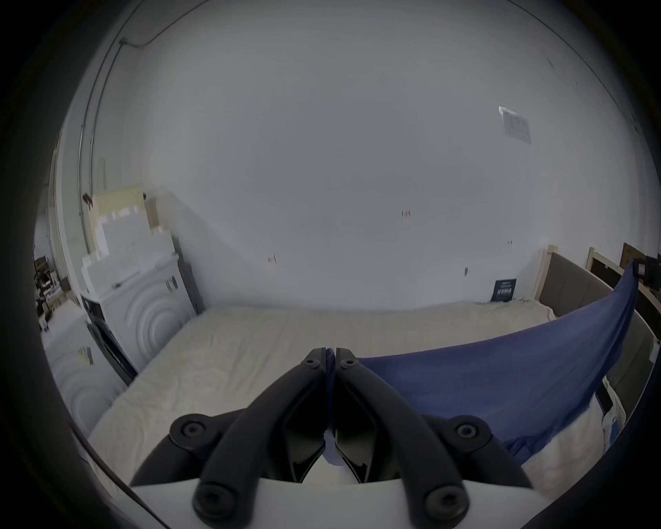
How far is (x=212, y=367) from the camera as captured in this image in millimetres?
588

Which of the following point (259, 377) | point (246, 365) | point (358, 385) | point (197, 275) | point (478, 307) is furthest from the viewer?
point (197, 275)

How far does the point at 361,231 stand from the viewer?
0.84m

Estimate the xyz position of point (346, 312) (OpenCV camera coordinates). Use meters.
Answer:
(0.074, 0.233, 0.948)

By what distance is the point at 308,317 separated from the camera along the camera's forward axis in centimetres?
91.3

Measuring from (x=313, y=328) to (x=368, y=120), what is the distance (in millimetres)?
929

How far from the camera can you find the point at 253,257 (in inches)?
37.96

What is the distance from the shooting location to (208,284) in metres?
1.09

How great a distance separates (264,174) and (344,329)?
2.568 feet

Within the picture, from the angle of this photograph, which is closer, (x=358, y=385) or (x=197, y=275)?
(x=358, y=385)

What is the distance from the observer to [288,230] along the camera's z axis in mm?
886

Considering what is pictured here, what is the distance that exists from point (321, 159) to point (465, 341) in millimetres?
958

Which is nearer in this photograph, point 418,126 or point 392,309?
point 418,126

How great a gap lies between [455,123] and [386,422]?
1018mm

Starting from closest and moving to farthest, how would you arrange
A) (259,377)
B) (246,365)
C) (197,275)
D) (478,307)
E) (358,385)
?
(358,385), (259,377), (246,365), (478,307), (197,275)

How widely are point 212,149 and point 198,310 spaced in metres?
1.03

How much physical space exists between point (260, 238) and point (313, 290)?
37.2 cm

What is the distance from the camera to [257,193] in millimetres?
839

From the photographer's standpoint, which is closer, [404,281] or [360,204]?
[360,204]

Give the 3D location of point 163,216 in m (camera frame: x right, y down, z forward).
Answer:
(-1.117, -0.326, 0.962)

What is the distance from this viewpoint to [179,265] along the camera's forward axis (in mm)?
992

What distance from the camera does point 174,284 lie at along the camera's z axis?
879 millimetres

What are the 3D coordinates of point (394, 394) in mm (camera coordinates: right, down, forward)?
(25, 51, 63)
